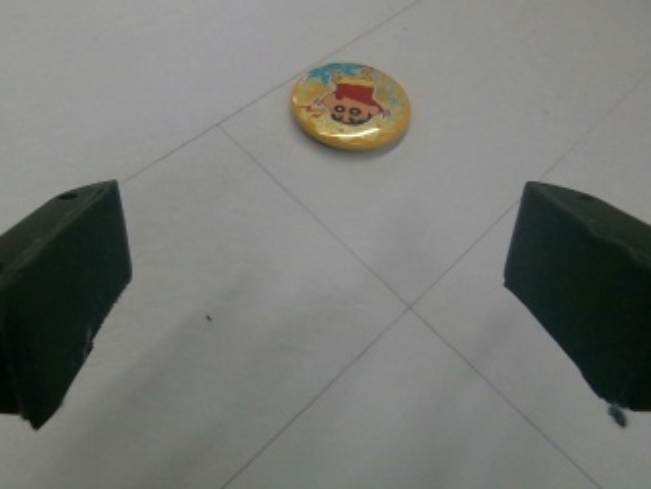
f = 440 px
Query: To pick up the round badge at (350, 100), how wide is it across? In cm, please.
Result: around 4.2 centimeters
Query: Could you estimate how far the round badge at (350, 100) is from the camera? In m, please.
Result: around 0.160 meters
